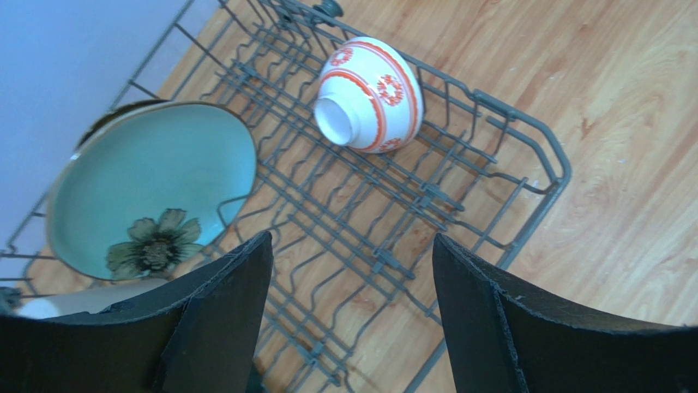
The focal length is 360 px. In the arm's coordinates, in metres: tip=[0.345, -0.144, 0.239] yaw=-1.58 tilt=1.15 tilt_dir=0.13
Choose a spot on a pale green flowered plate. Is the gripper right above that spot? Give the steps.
Pale green flowered plate: at (166, 161)
Going straight down, the gripper lands at: (419, 272)
Gap right in the image ≈ -0.211 m
Gap up in the image ≈ 0.093 m
Image right, in the arm's axes = (cos(yaw), sin(yaw)) = (cos(-1.58), sin(-1.58)) = (-0.009, -1.000)
Image up, in the arm's axes = (-sin(yaw), cos(yaw)) = (1.000, -0.009)
Move = gap right · image right + gap up · image up = -0.211 · (-0.009, -1.000) + 0.093 · (1.000, -0.009) = (0.095, 0.210) m
Goal = tip + move = (0.345, -0.144) + (0.095, 0.210) = (0.440, 0.066) m
Length of the move = √(0.095² + 0.210²) = 0.230 m
Lined up (within 0.02 m)? 0.230 ≥ 0.02, so no
